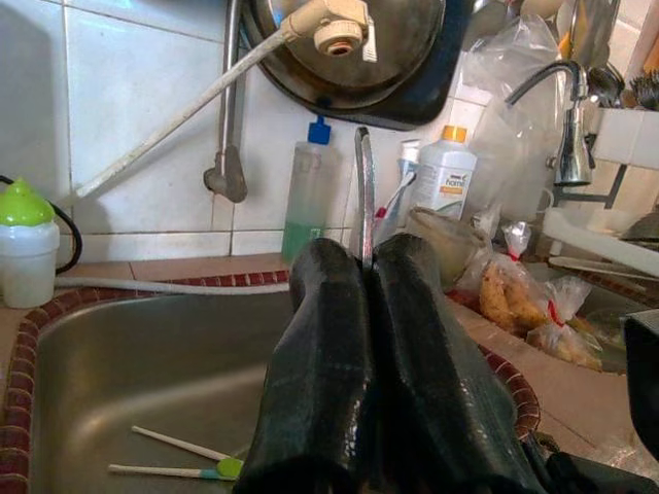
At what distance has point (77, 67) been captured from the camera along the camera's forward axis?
431 mm

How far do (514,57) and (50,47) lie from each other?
652 mm

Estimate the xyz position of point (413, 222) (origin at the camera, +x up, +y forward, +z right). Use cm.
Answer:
(3.4, 59.4, 11.7)

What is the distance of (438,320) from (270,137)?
539 mm

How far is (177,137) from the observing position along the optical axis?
1.657ft

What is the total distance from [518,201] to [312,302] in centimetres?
87.6

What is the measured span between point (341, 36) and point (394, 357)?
1.189ft

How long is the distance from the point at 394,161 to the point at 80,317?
20.10 inches

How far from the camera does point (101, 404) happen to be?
44.7 cm

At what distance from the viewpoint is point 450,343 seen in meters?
0.066

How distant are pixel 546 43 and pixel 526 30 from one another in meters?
0.040

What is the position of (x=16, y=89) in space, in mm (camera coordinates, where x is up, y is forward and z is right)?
(157, 411, -312)

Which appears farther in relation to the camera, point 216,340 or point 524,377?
point 216,340

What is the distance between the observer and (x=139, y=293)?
18.18 inches

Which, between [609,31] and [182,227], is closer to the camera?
[182,227]

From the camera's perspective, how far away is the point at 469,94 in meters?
0.737

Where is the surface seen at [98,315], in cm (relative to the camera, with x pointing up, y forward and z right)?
(-7.1, 42.7, -24.1)

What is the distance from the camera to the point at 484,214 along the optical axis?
74.6cm

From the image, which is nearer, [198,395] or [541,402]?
[541,402]

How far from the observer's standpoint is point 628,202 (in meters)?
0.993

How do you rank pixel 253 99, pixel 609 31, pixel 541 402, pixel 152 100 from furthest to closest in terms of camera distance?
1. pixel 609 31
2. pixel 253 99
3. pixel 152 100
4. pixel 541 402

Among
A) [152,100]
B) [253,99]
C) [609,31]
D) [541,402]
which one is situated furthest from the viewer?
[609,31]

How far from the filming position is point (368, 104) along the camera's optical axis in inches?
22.71
